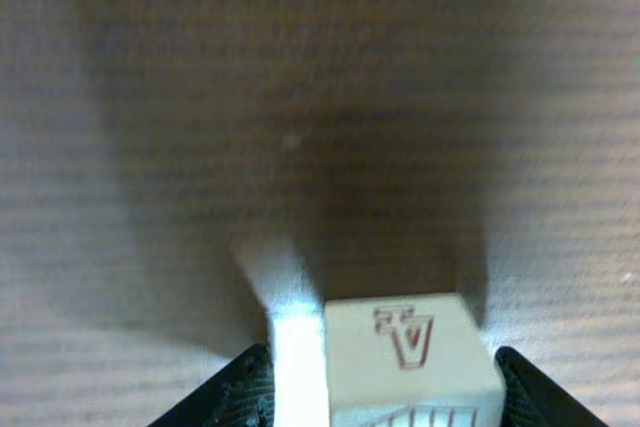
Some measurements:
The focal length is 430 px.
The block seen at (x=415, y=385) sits 2.6 centimeters from the gripper's fingertips.
